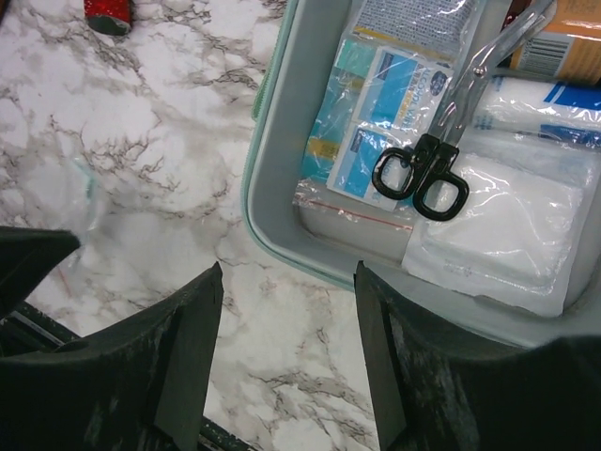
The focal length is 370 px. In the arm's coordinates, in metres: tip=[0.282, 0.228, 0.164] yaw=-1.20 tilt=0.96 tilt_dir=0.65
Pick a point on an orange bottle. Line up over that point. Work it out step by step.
Orange bottle: at (563, 47)
Going straight down, the gripper lands at: (337, 265)
Gap right in the picture ≈ 0.123 m
Gap up in the picture ≈ 0.117 m
Picture right, in the arm's axes = (cos(yaw), sin(yaw)) = (cos(-1.20), sin(-1.20)) = (0.362, -0.932)
Picture up, in the arm's axes = (-sin(yaw), cos(yaw)) = (0.932, 0.362)
Move = gap right × picture right + gap up × picture up = 0.123 × (0.362, -0.932) + 0.117 × (0.932, 0.362) = (0.154, -0.072) m
Target = tip + move = (0.282, 0.228) + (0.154, -0.072) = (0.436, 0.156) m
Length of the move = √(0.154² + (-0.072)²) = 0.170 m
Lined up already (within 0.02 m)? 0.170 ≥ 0.02, so no
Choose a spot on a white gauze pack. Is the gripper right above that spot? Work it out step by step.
White gauze pack: at (507, 235)
Going straight down, the gripper lands at: (337, 265)
Gap right in the picture ≈ 0.095 m
Gap up in the picture ≈ 0.016 m
Picture right, in the arm's axes = (cos(yaw), sin(yaw)) = (cos(-1.20), sin(-1.20)) = (0.362, -0.932)
Picture up, in the arm's axes = (-sin(yaw), cos(yaw)) = (0.932, 0.362)
Move = gap right × picture right + gap up × picture up = 0.095 × (0.362, -0.932) + 0.016 × (0.932, 0.362) = (0.049, -0.083) m
Target = tip + move = (0.282, 0.228) + (0.049, -0.083) = (0.331, 0.145) m
Length of the move = √(0.049² + (-0.083)²) = 0.096 m
Lined up (within 0.02 m)? 0.096 ≥ 0.02, so no
